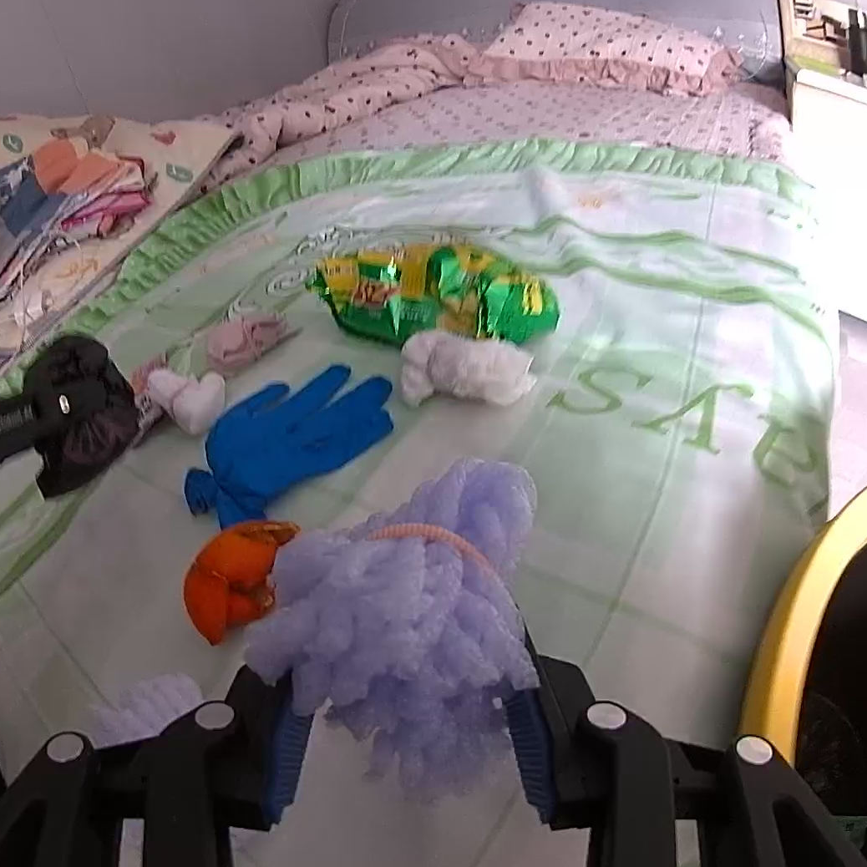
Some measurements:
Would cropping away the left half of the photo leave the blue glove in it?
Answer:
no
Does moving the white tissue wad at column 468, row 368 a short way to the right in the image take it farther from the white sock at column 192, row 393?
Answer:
yes
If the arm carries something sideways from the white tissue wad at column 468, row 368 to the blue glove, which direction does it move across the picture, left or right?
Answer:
left
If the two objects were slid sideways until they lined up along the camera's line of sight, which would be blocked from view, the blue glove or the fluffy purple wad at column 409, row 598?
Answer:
the blue glove
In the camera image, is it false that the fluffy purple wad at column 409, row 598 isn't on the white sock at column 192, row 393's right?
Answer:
yes
